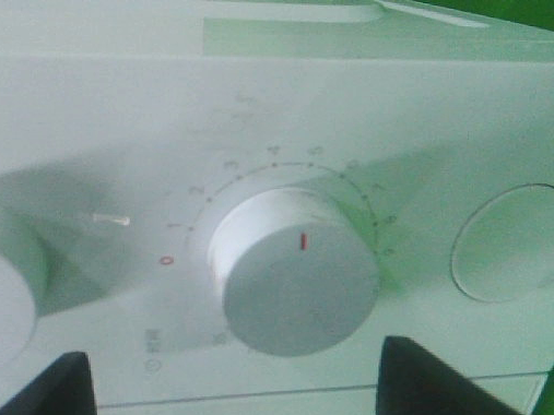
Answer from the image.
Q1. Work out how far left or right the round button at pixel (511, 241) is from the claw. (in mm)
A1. Right 73 millimetres.

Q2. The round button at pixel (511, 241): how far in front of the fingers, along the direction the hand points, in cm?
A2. 2.7 centimetres.

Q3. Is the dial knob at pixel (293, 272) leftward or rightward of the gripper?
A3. Right.

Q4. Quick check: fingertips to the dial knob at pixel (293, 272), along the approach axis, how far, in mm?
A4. 7 millimetres.

